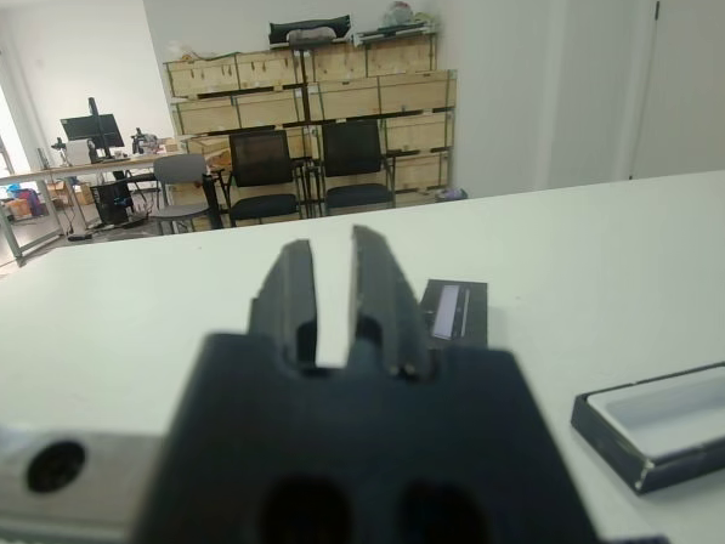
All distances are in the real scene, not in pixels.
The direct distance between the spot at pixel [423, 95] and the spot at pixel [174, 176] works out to 171.2 centimeters.
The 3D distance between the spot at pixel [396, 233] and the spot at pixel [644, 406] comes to 38.8 centimeters.
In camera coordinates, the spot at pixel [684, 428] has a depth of 19.3 centimeters.
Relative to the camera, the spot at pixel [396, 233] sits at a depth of 55.2 centimeters.
